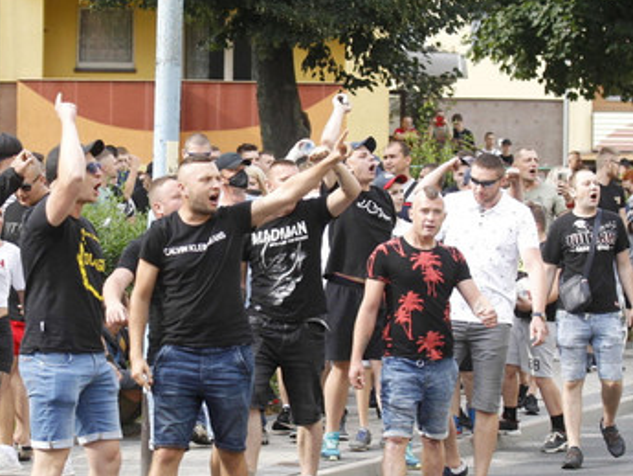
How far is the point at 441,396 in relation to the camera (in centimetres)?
999

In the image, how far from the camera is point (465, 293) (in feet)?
33.0

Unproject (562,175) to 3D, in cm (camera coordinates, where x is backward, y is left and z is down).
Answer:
(-1775, -248, -63)

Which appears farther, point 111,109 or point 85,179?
point 111,109

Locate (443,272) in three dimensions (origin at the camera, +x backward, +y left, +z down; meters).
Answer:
(-10.04, -0.72, 0.20)

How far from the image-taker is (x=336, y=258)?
12.8 m

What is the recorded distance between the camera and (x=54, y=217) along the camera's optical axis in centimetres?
836

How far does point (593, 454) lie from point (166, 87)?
14.4ft

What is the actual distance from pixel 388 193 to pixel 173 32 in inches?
81.7

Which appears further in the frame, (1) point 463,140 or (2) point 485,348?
(1) point 463,140

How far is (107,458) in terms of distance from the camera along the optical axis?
330 inches

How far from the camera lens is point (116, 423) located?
8.49 metres

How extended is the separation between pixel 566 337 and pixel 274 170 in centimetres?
287

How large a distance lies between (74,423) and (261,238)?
8.58ft

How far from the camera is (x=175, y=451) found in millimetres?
8763

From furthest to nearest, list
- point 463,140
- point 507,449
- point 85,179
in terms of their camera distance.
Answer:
point 463,140, point 507,449, point 85,179

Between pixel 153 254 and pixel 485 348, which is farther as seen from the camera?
pixel 485 348

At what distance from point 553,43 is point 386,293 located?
2287 centimetres

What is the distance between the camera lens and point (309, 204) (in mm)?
10737

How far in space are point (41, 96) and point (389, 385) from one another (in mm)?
21029

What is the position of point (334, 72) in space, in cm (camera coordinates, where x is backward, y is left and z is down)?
(-2526, -26, -237)

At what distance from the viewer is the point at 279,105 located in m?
25.0

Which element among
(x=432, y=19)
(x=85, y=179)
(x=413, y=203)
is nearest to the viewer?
(x=85, y=179)
